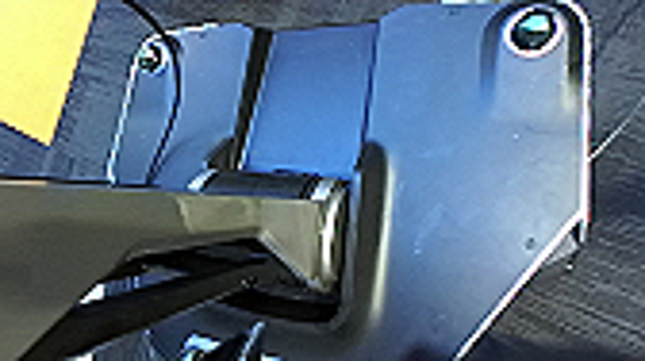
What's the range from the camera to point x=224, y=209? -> 0.221 metres
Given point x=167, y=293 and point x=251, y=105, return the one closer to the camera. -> point x=167, y=293
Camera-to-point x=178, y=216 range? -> 0.184 metres
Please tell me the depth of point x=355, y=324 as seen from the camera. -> 0.379 metres
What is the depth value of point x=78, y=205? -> 0.133 metres
